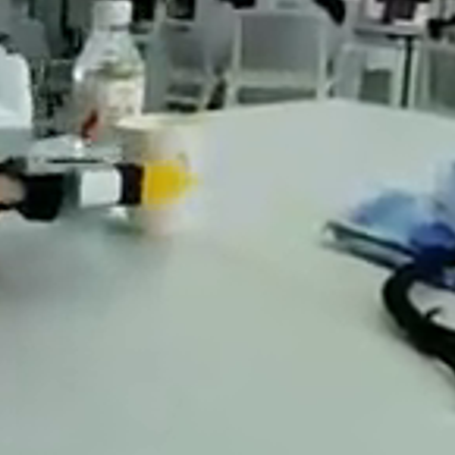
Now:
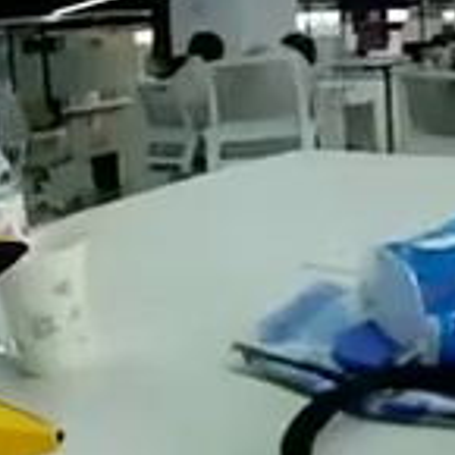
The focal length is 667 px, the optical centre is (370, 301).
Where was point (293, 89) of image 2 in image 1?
[316, 46]
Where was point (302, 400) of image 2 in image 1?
[387, 269]
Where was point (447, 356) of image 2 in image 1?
out of view
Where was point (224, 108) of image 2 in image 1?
[246, 56]
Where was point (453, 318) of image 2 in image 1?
out of view
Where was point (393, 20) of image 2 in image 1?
out of view
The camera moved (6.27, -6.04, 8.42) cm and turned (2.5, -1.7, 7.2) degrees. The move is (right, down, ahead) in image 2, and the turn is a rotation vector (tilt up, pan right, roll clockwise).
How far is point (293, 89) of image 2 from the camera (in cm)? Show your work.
In image 1: (316, 46)
Lens distortion: too large to triangulate
Depth ≈ 327.3 cm
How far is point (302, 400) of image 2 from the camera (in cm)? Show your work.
In image 1: (387, 269)
Lens distortion: small
With the camera's turn undone = (387, 269) rotated by (-2.5, 1.7, -7.2) degrees = (404, 295)
Shift in y = 295 − 400 = -105 px
Pixels from centre = 295 − 301 = -6 px
Depth = (focal length × move down − pixels from centre × move ahead) ÷ shift = (667 × (-6.04) − (-6) × 8.42) ÷ (-105) = (-4028.68 − (-50.52)) ÷ (-105) = -3978.16 ÷ (-105) = 37.9 cm
